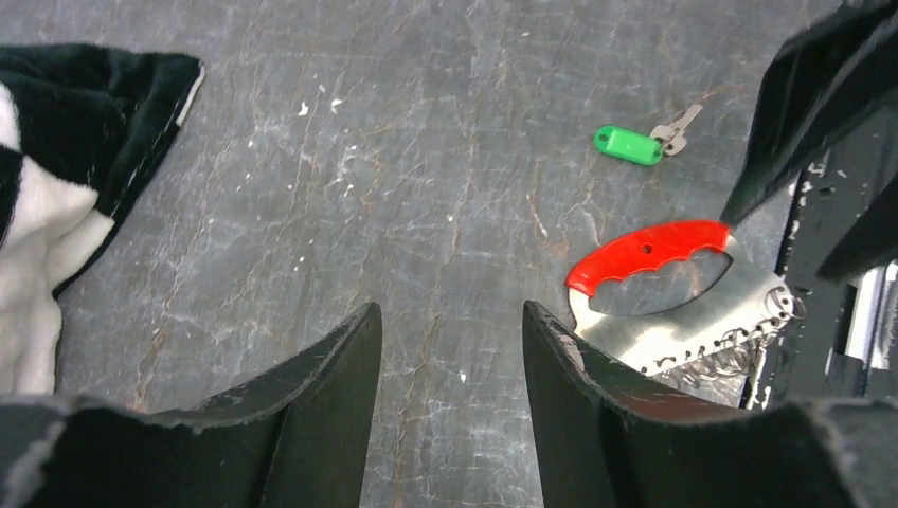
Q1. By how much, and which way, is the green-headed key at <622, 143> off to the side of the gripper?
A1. Roughly 12.0 cm to the right for the green-headed key at <622, 143>.

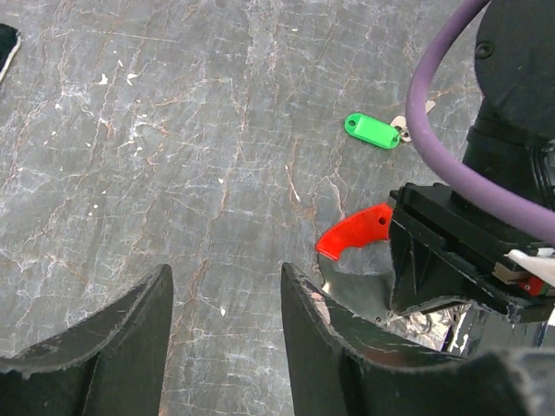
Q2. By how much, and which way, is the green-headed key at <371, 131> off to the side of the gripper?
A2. Roughly 12.4 cm to the right for the green-headed key at <371, 131>.

